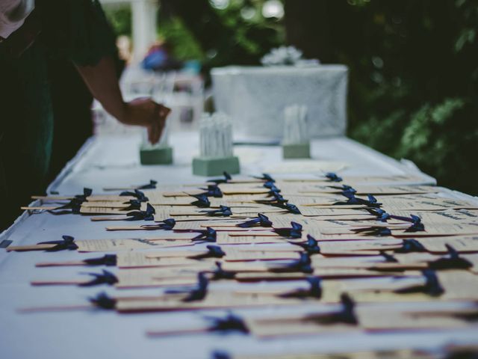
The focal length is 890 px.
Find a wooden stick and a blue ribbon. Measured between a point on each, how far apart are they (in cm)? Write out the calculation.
Wooden stick: pixel (177, 332), depth: about 103.8 cm
Blue ribbon: pixel (427, 286), depth: about 110.6 cm
Gap in the image plane: about 30.9 cm
Depth gap = 110.6 - 103.8 = 6.8 cm
Distance = sqrt(gap in the image plane^2 + depth gap^2) = sqrt(30.9^2 + 6.8^2) = 31.6 cm
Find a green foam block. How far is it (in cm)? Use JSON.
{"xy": [215, 165], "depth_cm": 172.8}
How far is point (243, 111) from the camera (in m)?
2.407
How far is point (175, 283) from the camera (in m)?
1.128
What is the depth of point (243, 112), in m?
2.409
